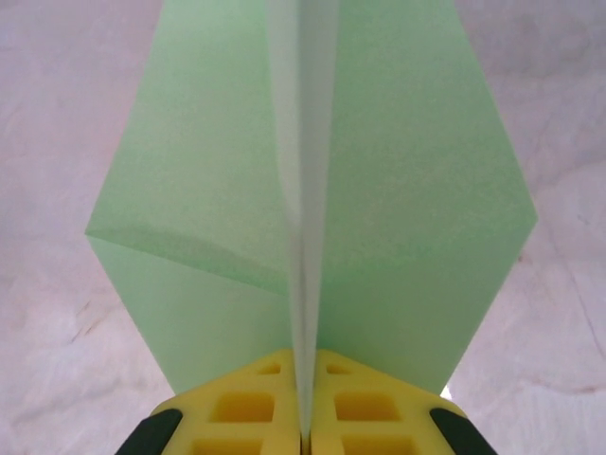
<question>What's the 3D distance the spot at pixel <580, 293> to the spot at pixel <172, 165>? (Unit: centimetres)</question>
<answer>13.8 centimetres</answer>
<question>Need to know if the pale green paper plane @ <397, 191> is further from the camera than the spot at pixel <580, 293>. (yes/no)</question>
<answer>no</answer>
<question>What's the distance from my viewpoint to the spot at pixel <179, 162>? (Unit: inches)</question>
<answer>3.6 inches</answer>
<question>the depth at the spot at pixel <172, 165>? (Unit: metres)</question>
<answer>0.092 metres</answer>
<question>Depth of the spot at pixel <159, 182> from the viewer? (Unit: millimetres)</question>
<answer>91 millimetres</answer>
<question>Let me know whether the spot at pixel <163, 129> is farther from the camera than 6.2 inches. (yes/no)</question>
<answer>no</answer>
